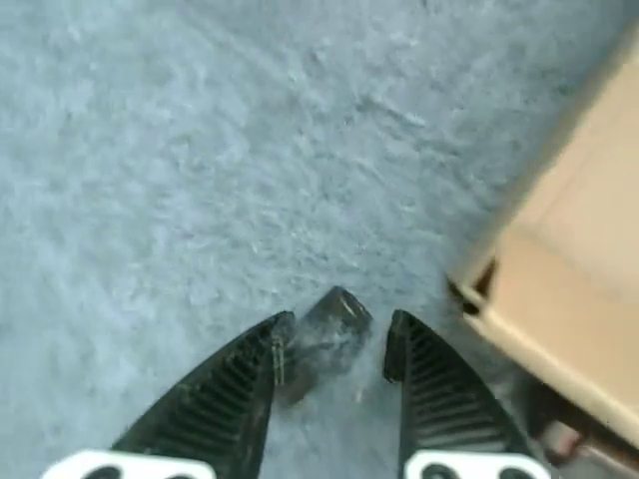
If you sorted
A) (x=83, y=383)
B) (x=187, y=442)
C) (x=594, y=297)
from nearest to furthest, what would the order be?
(x=187, y=442) < (x=594, y=297) < (x=83, y=383)

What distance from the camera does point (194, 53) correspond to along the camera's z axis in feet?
0.502

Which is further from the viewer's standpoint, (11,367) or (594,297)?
(11,367)

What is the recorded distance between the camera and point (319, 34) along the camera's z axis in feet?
0.475

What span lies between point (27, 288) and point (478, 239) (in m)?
0.158

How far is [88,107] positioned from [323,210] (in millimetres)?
94

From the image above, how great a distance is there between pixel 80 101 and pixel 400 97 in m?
0.113

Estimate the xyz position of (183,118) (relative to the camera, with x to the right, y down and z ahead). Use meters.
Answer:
(-0.050, -0.041, 0.153)

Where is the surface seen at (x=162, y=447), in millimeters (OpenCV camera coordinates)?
(-29, 36, 78)

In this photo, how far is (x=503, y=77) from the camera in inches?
5.28

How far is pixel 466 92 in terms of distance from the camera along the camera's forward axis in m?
0.136

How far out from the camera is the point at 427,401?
91 millimetres

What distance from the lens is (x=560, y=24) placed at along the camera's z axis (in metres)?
0.132

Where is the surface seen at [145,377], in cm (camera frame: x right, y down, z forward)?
(-6.3, 4.7, 15.4)

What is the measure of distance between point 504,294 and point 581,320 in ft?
0.073

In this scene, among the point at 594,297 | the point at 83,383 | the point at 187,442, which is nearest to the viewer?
the point at 187,442

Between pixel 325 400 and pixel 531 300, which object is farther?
pixel 325 400

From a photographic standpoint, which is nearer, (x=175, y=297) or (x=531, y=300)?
(x=531, y=300)

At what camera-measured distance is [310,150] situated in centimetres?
14.4

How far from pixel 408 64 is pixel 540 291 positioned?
0.080 meters

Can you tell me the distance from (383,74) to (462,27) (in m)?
0.027

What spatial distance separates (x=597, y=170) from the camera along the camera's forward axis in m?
0.125

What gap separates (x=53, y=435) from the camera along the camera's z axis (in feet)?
0.526
